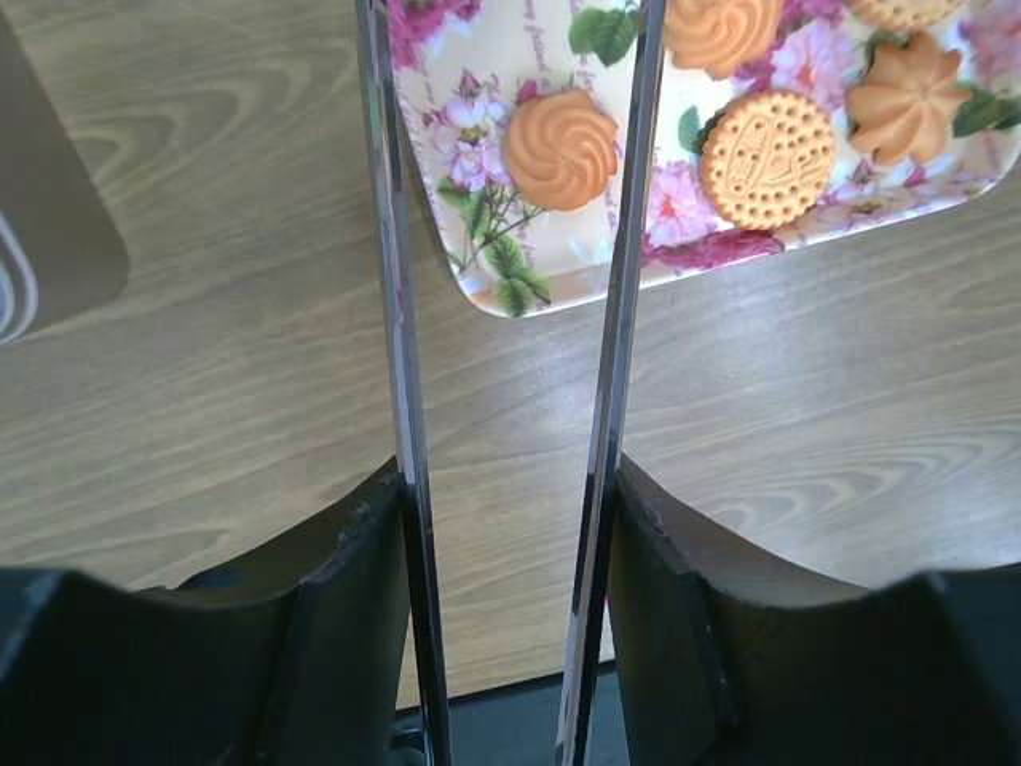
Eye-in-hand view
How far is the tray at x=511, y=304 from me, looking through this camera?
24.4 cm
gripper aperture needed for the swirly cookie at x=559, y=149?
4.0 cm
